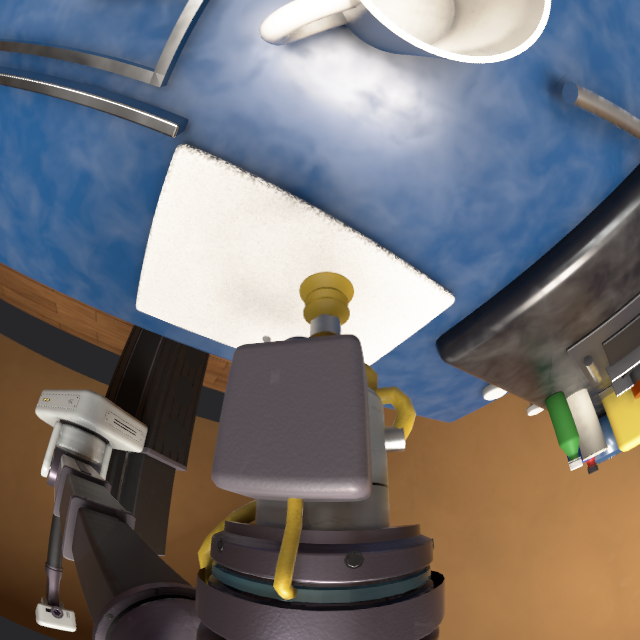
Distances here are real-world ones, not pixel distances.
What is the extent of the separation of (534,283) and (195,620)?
1.110 ft

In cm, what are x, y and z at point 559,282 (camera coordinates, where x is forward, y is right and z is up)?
(21.0, 22.0, 3.4)

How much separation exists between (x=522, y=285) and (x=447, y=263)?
85mm

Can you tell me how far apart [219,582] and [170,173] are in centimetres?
20.9

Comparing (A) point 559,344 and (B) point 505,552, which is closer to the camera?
(A) point 559,344

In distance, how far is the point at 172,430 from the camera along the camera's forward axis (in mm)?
823

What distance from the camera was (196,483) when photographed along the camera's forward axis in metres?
2.382

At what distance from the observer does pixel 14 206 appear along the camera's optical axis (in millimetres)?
161

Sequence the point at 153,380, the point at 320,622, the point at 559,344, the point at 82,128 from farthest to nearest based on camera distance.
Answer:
the point at 153,380 > the point at 559,344 > the point at 82,128 > the point at 320,622

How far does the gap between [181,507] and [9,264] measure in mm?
2800

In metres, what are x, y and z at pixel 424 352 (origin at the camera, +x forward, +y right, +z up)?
(0.335, 0.123, -0.038)

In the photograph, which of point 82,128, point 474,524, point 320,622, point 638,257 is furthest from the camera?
point 474,524

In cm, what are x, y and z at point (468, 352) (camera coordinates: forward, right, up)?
(28.7, 15.7, -3.4)

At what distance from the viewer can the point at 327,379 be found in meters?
0.060

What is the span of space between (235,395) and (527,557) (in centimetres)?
162.5

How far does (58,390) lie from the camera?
0.593 meters

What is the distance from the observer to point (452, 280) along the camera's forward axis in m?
0.250

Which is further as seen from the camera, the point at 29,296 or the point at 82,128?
the point at 29,296

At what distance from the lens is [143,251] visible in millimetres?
220

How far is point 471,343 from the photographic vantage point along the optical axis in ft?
0.917

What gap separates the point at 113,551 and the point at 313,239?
0.271 m

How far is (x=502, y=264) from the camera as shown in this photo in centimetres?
23.3

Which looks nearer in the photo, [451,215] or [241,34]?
[241,34]
